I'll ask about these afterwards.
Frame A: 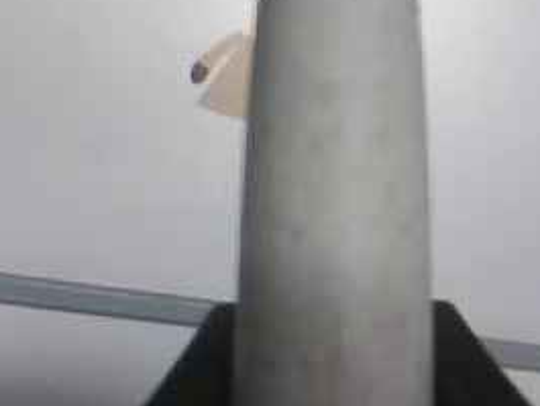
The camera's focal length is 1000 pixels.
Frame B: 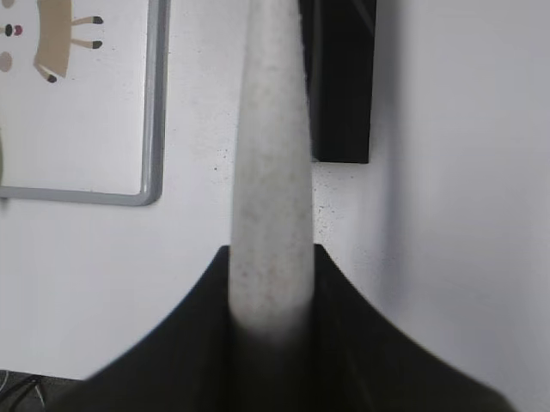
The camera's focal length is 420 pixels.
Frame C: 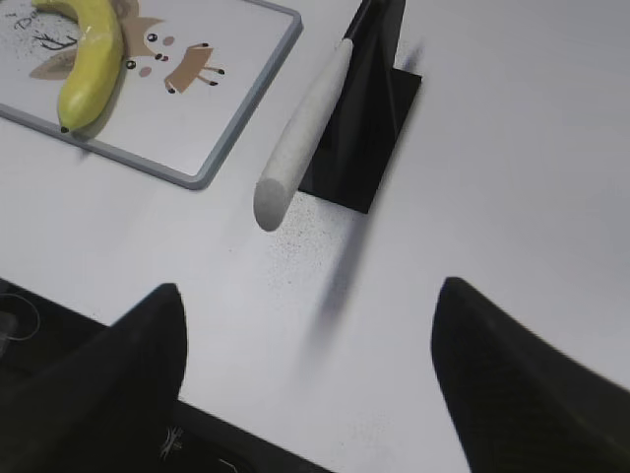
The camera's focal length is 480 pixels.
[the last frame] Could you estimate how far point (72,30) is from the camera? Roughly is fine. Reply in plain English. The camera is 477 mm from point (72,30).
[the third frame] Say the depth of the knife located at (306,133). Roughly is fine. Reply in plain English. Approximately 261 mm.
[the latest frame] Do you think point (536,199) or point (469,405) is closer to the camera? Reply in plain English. Point (469,405) sits closer.
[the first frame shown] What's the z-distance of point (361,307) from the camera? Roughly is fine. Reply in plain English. Close to 88 mm.
